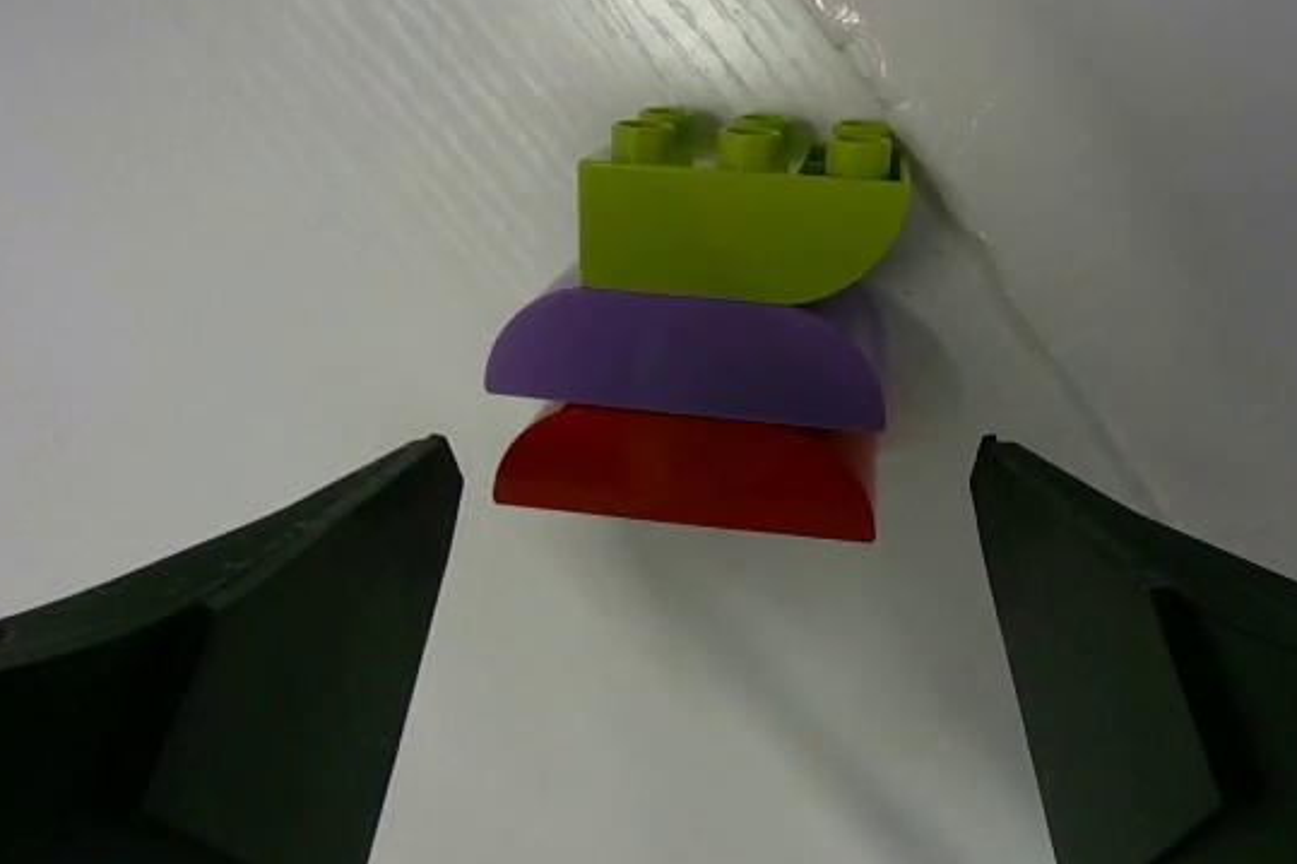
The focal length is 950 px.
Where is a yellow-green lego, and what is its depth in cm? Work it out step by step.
Location: (754, 212)
Opposite edges: (581, 194), (903, 218)
Apparent size = sqrt((903 - 581)**2 + (218 - 194)**2) = 323 px
True size ~ 4.7 cm
Distance from the camera = focal length * true size / apparent size = 950 * 4.7 / 323 = 13.8 cm
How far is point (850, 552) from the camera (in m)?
0.18
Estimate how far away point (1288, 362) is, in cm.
15.7
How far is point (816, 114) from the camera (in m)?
0.16
